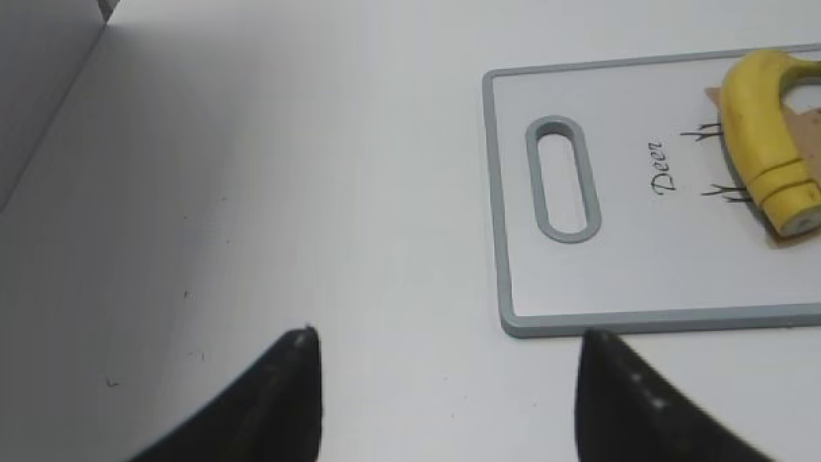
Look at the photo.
Measured sideways from the fingers, the position of the curved yellow banana is 196 mm to the right.
The scene depth at the curved yellow banana is 387 mm.
